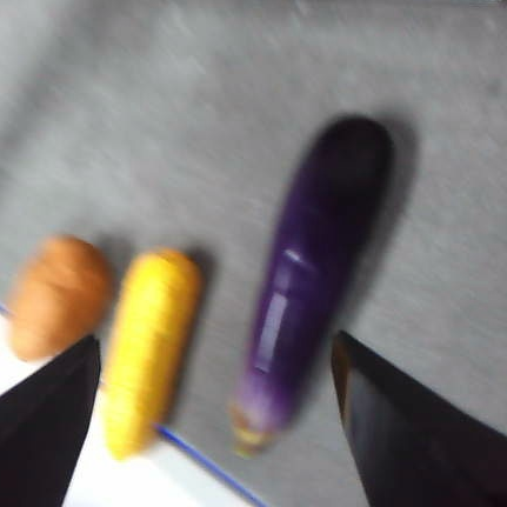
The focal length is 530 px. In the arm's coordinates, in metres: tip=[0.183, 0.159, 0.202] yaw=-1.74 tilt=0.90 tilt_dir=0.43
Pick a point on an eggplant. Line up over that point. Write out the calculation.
Eggplant: at (335, 195)
Going straight down, the gripper lands at: (426, 384)
Gap right in the picture ≈ -0.027 m
Gap up in the picture ≈ 0.096 m
Picture right, in the arm's axes = (cos(yaw), sin(yaw)) = (cos(-1.74), sin(-1.74)) = (-0.168, -0.986)
Picture up, in the arm's axes = (-sin(yaw), cos(yaw)) = (0.986, -0.168)
Move = gap right * picture right + gap up * picture up = -0.027 * (-0.168, -0.986) + 0.096 * (0.986, -0.168) = (0.099, 0.010) m
New position = tip + move = (0.183, 0.159) + (0.099, 0.010) = (0.282, 0.169) m
Distance to move = sqrt(0.099^2 + 0.010^2) = 0.100 m
Lined up to begin with (within 0.02 m)? 0.100 >= 0.02, so no
